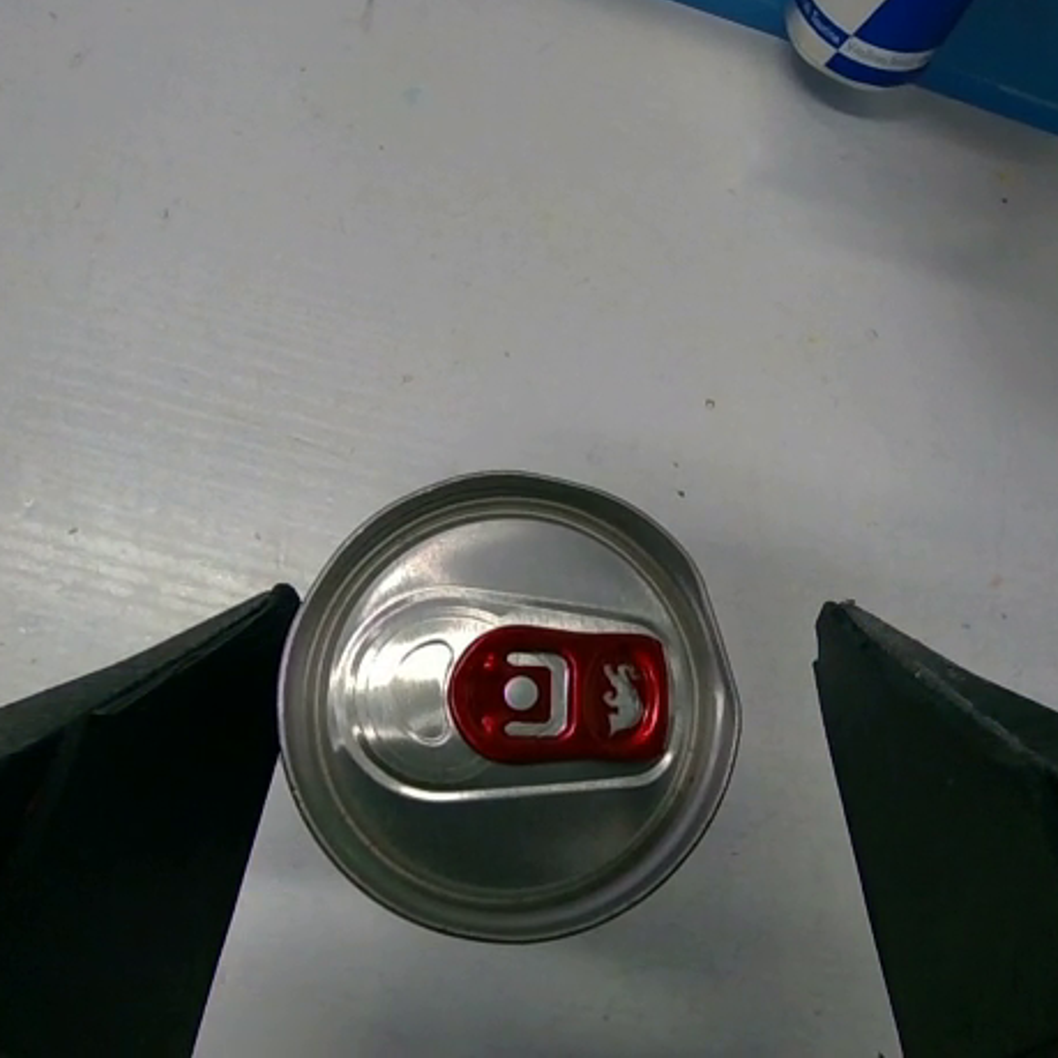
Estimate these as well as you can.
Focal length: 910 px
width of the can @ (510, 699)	5 centimeters
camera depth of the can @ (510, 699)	11 centimeters
